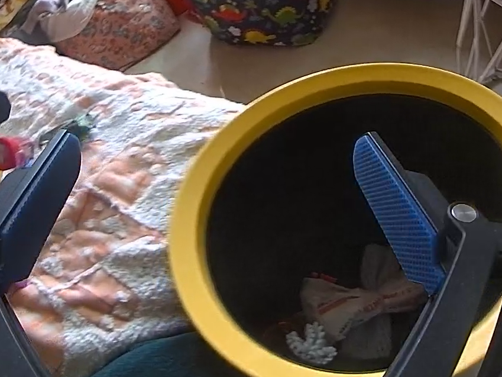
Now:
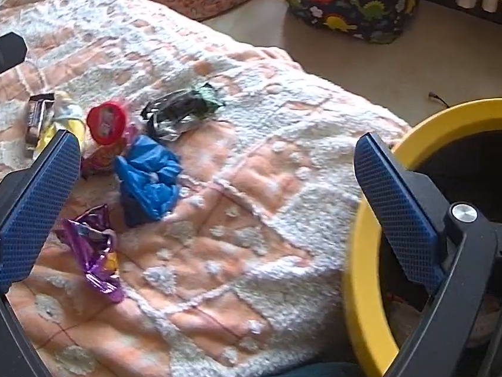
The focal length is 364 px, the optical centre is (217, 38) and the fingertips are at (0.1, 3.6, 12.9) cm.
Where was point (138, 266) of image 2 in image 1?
[38, 259]
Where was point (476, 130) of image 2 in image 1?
[320, 101]
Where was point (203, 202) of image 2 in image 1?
[75, 202]
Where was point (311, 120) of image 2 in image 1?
[162, 125]
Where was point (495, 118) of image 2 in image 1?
[337, 86]
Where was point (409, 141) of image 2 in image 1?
[232, 125]
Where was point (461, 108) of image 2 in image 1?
[294, 85]
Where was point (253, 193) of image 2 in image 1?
[111, 190]
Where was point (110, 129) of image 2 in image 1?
[4, 158]
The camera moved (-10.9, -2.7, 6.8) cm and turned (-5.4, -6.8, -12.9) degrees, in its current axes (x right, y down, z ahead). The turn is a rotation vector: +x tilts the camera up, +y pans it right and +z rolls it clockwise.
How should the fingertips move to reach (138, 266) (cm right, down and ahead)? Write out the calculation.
Match in image 1: (38, 259)
Lens distortion: too large to triangulate
Estimated depth ≈ 21.6 cm
Right of the camera ≈ -5.6 cm
Down from the camera ≈ 16.1 cm
From the fingertips = (right, down, depth) - fingertips = (-5.6, 16.1, 21.6) - (0.1, 3.6, 12.9) = (-5.7, 12.5, 8.7) cm
Is that point where the fingertips would close? no
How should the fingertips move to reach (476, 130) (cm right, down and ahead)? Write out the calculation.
Match in image 1: (320, 101)
Lens distortion: too large to triangulate
Estimated depth ≈ 24.2 cm
Right of the camera ≈ 21.8 cm
Down from the camera ≈ 7.8 cm
From the fingertips = (right, down, depth) - fingertips = (21.8, 7.8, 24.2) - (0.1, 3.6, 12.9) = (21.7, 4.2, 11.3) cm
Is that point where the fingertips would close? no
